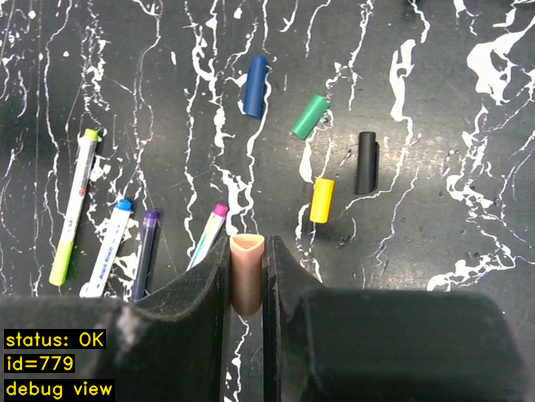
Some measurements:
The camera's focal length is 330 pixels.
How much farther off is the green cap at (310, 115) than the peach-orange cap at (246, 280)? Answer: My estimate is 3.8 in.
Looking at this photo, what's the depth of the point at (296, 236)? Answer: Approximately 9.6 in.
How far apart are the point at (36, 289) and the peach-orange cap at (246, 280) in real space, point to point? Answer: 11.2 in
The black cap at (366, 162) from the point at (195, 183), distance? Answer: 5.1 in
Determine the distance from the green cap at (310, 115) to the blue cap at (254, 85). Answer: Approximately 1.8 in.
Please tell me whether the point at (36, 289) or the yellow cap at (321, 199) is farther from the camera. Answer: Farther: the point at (36, 289)
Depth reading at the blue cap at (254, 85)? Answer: It's about 9.1 in away.
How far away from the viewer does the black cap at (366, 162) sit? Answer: It's roughly 8.5 in from the lens.
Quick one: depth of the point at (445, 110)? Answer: About 8.3 in.
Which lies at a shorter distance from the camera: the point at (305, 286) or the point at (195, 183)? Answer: The point at (305, 286), it seems.
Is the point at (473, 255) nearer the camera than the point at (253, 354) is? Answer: yes
